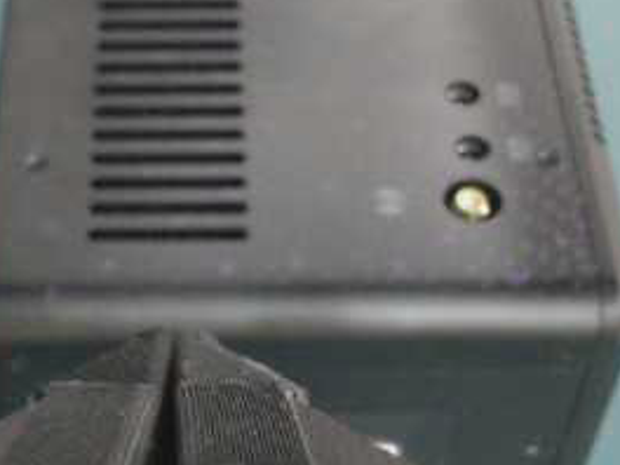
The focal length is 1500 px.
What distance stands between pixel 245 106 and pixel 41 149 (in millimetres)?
41

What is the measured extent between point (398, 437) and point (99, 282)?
0.222 feet

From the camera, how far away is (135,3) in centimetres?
31.3

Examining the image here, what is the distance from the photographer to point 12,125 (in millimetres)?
287

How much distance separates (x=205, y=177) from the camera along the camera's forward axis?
282 mm

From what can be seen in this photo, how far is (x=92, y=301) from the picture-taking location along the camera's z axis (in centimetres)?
26.5

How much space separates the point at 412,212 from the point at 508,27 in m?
0.06

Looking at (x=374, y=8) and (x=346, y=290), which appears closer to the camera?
(x=346, y=290)

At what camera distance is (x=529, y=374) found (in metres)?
0.28

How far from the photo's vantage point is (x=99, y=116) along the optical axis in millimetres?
291

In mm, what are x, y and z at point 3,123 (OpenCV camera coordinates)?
(-59, -21, 288)

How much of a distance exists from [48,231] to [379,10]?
0.09 metres

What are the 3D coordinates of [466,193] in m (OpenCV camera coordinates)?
(0.029, -0.007, 0.284)

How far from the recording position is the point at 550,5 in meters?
0.32

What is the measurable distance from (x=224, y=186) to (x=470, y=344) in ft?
0.18

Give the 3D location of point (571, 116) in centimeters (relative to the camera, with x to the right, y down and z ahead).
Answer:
(5.1, -2.3, 29.7)

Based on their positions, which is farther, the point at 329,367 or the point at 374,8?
the point at 374,8

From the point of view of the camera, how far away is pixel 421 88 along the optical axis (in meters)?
0.30

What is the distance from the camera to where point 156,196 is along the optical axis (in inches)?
10.98

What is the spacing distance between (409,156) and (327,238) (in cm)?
2.6
